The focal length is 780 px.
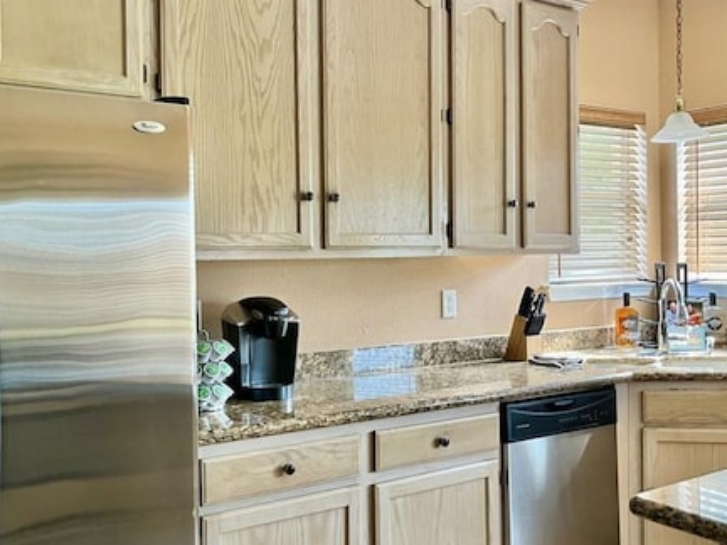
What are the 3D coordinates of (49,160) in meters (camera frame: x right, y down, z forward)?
(-0.71, -0.25, 1.78)

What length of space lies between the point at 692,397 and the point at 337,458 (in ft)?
4.97

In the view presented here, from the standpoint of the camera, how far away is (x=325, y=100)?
262cm

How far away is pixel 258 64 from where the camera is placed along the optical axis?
2.48 m

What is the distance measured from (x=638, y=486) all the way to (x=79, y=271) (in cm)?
225

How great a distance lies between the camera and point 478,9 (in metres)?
3.00

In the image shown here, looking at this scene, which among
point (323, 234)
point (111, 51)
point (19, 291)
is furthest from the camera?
point (323, 234)

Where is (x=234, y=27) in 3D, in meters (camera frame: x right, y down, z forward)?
(-0.40, -0.77, 2.44)

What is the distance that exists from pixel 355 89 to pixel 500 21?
768mm

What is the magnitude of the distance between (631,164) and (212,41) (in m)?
2.45

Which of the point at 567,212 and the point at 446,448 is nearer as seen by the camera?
the point at 446,448

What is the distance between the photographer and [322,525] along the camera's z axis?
7.49ft

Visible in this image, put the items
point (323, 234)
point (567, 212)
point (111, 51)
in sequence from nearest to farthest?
point (111, 51)
point (323, 234)
point (567, 212)

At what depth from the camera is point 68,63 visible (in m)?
2.13

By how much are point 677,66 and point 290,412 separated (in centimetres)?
287

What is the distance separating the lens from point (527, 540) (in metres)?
2.72

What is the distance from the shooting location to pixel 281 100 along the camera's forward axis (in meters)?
2.53

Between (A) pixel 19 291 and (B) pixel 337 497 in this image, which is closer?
(A) pixel 19 291

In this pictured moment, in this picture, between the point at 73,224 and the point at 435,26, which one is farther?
the point at 435,26

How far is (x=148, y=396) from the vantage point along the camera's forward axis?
1.92m

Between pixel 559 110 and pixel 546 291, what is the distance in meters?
0.87

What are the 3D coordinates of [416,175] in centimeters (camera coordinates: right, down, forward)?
(19, -35, 283)

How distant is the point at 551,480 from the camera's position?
277 cm
